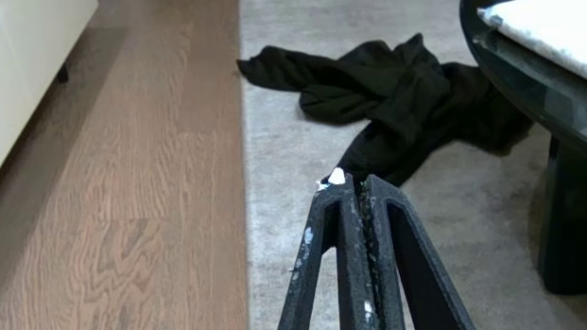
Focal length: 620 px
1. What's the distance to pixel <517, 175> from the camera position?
Approximately 121.8 cm.
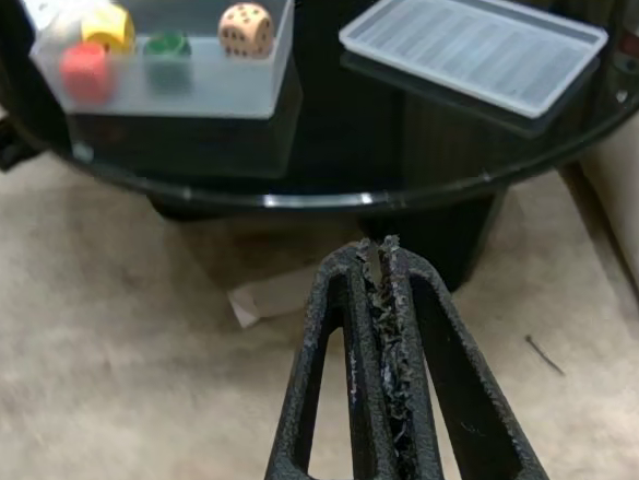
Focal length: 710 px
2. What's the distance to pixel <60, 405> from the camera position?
Approximately 102.1 cm.
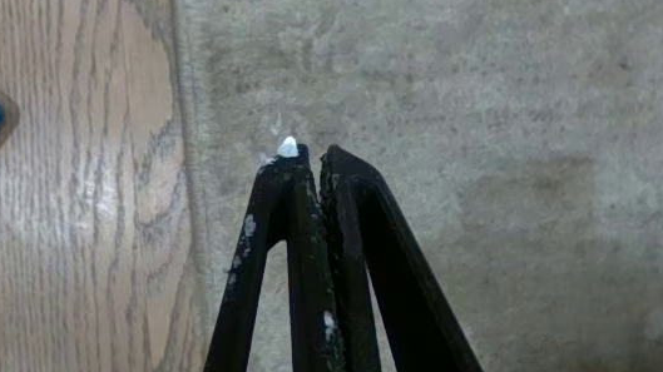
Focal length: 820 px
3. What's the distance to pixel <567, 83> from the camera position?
Approximately 58.2 cm.
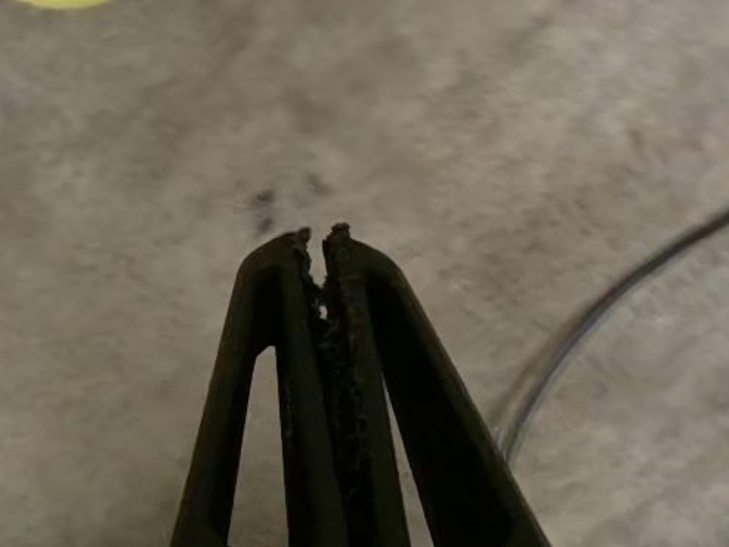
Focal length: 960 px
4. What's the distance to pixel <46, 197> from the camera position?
Approximately 34.9 cm.
